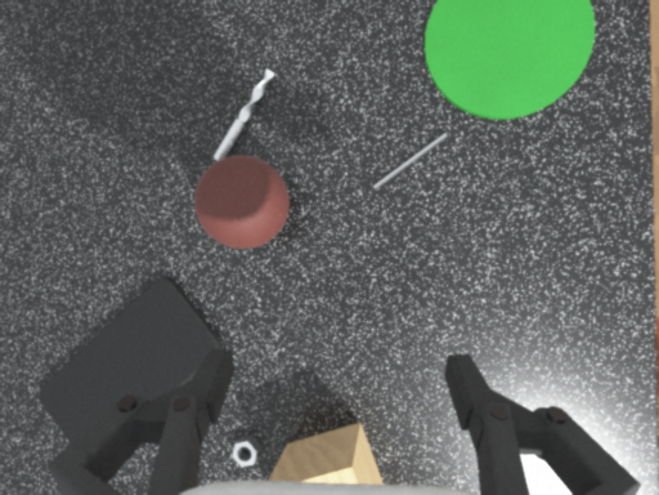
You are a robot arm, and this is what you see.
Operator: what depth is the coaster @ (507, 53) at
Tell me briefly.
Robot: I'd say 22.8 cm.
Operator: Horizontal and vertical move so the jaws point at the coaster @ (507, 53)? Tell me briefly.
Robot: About 9.9 cm to the right and 9.2 cm up.
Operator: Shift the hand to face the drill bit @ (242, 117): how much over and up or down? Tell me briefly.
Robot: Go 6.8 cm to the left and 5.3 cm up.
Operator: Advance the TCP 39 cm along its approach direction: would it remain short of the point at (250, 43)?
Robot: Nope
